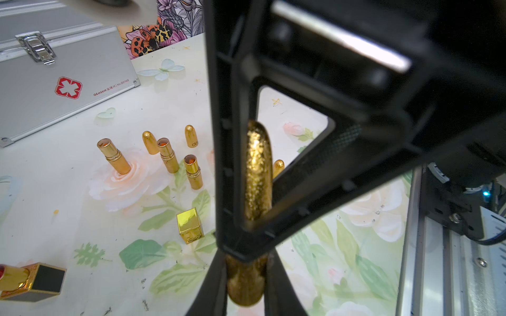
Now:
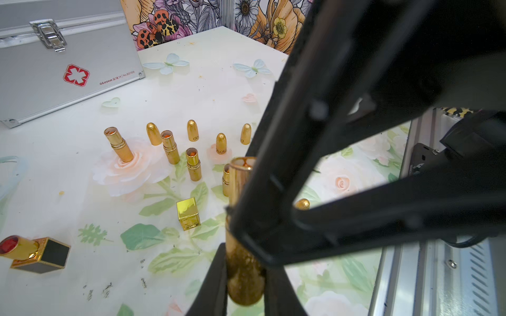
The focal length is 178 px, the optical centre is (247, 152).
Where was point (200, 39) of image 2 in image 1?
[195, 42]
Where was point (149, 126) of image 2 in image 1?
[144, 134]
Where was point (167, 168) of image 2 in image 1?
[166, 178]
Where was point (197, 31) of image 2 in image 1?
[191, 35]
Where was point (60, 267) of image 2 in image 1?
[55, 294]
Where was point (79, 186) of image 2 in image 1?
[74, 203]
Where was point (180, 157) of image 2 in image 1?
[179, 165]
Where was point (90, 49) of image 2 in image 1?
[81, 60]
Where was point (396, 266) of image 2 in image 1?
[420, 265]
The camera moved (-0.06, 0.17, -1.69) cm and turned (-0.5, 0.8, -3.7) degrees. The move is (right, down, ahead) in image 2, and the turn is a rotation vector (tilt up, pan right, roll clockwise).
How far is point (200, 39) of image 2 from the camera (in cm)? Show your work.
Same point in image 1: (195, 42)
Lens distortion: small, but non-square pixels can throw off triangulation
Estimated depth ≈ 62.5 cm
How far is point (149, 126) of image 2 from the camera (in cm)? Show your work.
Same point in image 1: (144, 134)
Lens distortion: small
Corrected for the turn = (144, 134) rotated by (0.5, -0.8, 3.7) degrees = (142, 126)
Shift in x = 142 - 149 = -7 px, too small to triangulate
Estimated depth ≈ 30.1 cm
